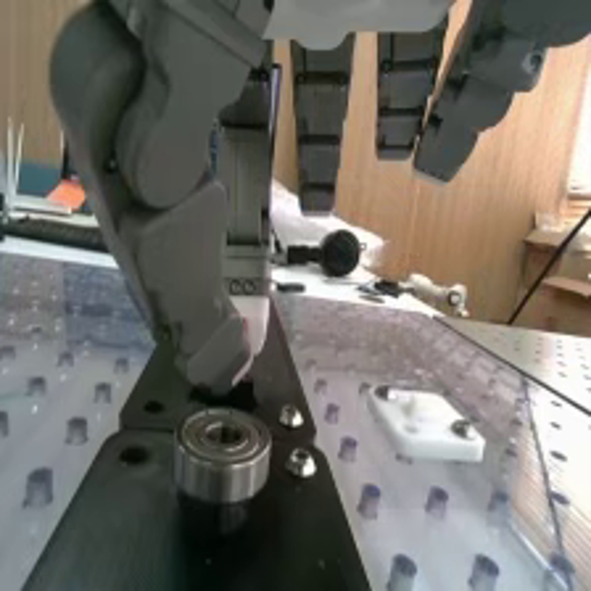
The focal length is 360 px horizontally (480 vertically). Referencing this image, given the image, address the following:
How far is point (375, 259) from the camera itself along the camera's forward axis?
1168mm

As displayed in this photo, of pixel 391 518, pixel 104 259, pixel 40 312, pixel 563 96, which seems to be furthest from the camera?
pixel 563 96

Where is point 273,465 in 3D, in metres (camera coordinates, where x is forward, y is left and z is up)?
(0.110, 0.008, -0.039)

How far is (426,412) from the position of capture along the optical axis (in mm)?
161

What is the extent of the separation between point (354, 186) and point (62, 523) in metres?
2.60

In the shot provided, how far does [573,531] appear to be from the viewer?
11.9cm

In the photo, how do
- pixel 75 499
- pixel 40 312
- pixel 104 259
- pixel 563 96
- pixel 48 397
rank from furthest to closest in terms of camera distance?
pixel 563 96 > pixel 104 259 > pixel 40 312 > pixel 48 397 > pixel 75 499

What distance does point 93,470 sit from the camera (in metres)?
0.10

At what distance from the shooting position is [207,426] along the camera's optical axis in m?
0.09

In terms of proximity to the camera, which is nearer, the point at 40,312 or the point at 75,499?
the point at 75,499

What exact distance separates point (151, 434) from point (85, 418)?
0.04m

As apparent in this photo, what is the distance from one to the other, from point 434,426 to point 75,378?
15.4 cm

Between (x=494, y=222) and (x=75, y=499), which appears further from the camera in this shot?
(x=494, y=222)

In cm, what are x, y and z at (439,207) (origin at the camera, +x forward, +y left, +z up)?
(272.0, -105.4, 49.6)

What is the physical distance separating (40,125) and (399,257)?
2589mm

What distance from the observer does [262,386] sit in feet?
0.51

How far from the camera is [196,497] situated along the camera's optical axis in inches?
3.19

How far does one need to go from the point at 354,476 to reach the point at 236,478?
0.06m

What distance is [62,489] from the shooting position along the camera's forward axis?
10.0cm

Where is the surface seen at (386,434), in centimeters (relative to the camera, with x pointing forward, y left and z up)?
(15.2, -3.7, -4.4)

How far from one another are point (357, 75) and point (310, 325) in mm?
2475

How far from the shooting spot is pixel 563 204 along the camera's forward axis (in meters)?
2.93

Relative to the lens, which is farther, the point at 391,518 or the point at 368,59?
the point at 368,59
